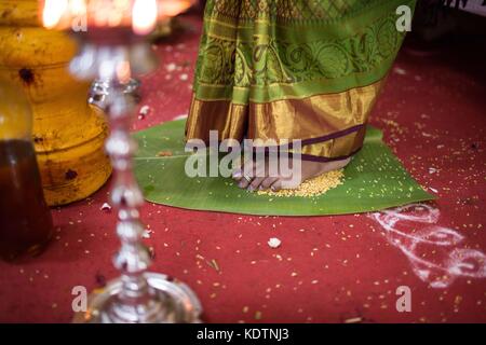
The actual distance between the crystal lamp stand seen at (129,197) and the banana leaf seen at (225,195) is close to 36 cm.
The actual distance between the point at (340,171) and the point at (252,80) is close to 26 cm.
The actual distance between the point at (230,287) and the point at (171,138) is close to 46 cm.
